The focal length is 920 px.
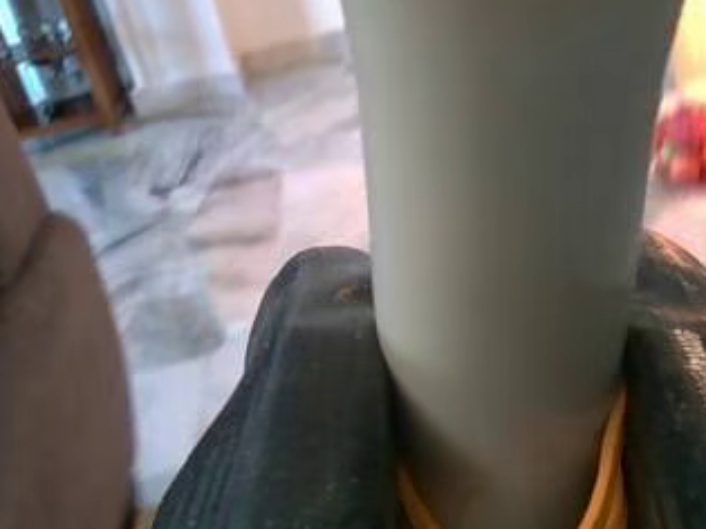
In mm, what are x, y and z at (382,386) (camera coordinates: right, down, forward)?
(2, 9, 69)

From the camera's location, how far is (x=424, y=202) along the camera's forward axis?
6.4 cm

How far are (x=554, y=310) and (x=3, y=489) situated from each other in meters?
0.87

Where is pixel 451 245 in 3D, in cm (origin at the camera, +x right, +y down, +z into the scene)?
(0.7, -0.1, 6.4)

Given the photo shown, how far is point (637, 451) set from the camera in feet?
0.21

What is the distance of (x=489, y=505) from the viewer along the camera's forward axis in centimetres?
7.4

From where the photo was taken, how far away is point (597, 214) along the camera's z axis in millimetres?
62

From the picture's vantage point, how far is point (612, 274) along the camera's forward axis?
6.5cm

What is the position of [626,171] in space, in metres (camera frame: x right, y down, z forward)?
(0.019, -0.007, 0.063)

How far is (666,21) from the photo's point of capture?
6.1cm

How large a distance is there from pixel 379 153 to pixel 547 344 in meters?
0.02

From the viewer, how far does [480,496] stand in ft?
0.24

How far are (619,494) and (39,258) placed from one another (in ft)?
3.32

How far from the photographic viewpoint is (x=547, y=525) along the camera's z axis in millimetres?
74

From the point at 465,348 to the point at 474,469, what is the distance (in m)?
0.01

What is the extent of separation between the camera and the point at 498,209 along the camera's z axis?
0.06m
